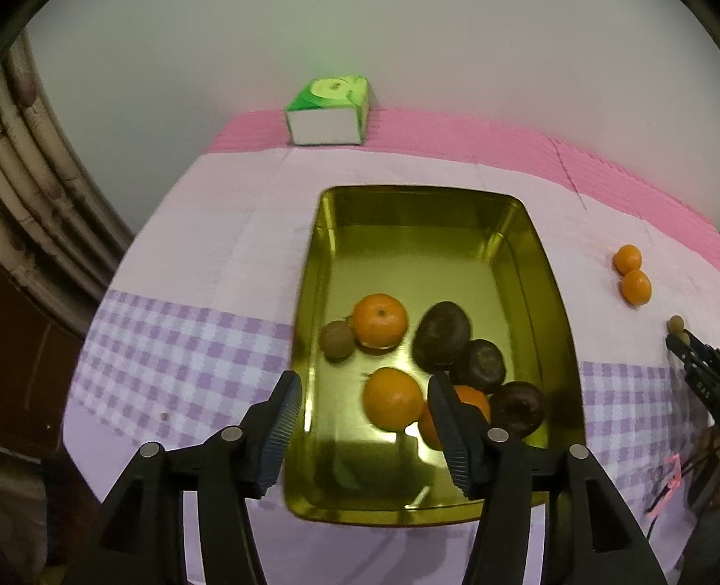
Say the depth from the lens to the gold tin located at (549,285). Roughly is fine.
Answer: about 18 cm
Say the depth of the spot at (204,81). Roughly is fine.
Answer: about 37 cm
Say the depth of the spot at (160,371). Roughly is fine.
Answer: about 20 cm
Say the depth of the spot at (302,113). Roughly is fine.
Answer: about 31 cm
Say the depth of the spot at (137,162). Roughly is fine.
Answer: about 54 cm
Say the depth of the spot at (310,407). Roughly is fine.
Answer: about 18 cm
